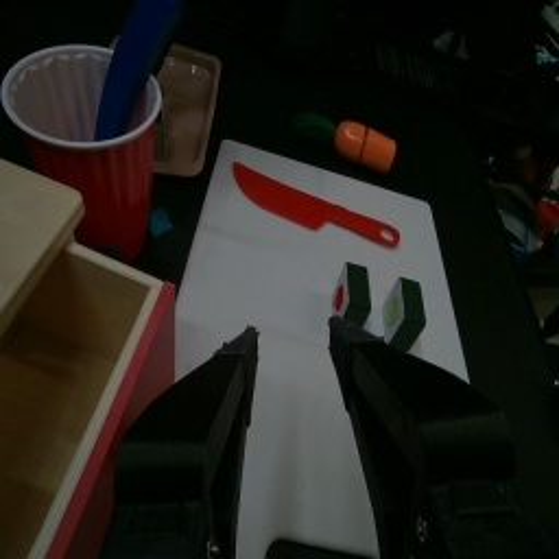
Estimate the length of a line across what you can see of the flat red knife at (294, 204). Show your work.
Real span ≈ 19.2 cm
Edges: (234, 180), (395, 246)
Span in pixels = √((395 - 234)² + (246 - 180)²) = 174 px
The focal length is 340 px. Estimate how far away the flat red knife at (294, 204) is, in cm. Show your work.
Depth = focal length · real span / span in pixels = 340 · 19.2 / 174 = 37.5 cm
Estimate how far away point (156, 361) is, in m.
0.18
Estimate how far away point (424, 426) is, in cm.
7.2
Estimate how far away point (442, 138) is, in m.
0.55
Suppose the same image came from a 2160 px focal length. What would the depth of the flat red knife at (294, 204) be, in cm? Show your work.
Depth = focal length · real span / span in pixels = 2160 · 19.2 / 174 = 238.3 cm
